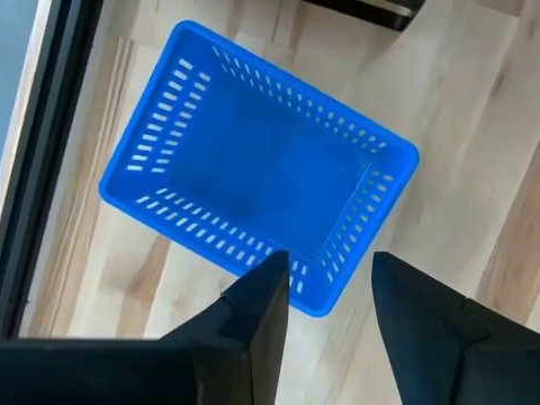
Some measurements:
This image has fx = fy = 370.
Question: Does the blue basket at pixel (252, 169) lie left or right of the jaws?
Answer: left

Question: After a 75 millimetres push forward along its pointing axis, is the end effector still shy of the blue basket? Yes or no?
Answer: yes

